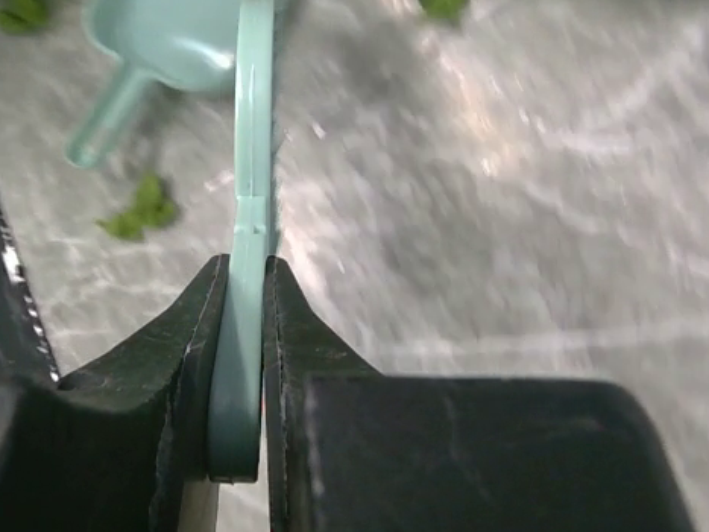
Can you estimate how wide the handle at (94, 140) actually is? No need to be exact.
-> 1 inch
Length of the handle at (94, 140) (longest side)?
a) 5 inches
b) 4 inches
-> b)
Identify the one closer to the camera: the teal brush at (255, 224) or the handle at (94, 140).
a) the teal brush
b) the handle
-> a)
Estimate the camera's range to the teal dustpan at (161, 6).
a) 27 inches
b) 18 inches
c) 41 inches
d) 11 inches
-> b)
